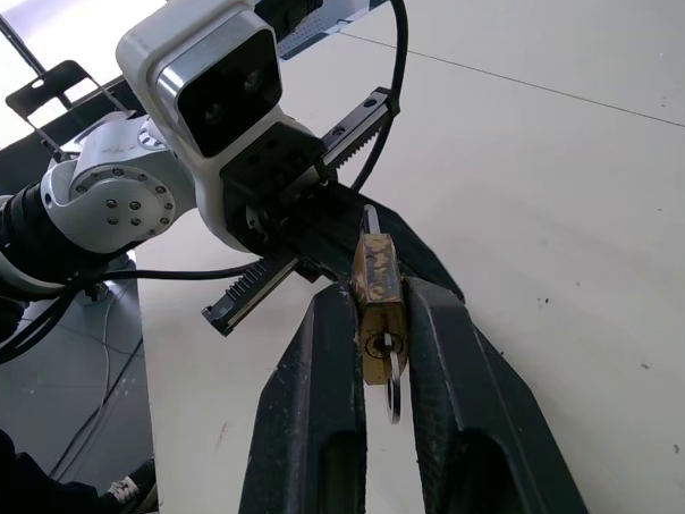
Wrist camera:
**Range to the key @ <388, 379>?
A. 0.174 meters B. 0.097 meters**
B

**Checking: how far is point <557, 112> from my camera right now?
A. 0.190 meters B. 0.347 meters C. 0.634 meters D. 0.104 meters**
B

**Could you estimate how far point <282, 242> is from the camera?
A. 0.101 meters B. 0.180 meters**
B

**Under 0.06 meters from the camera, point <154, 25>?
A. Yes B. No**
B

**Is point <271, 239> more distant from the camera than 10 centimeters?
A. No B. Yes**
B

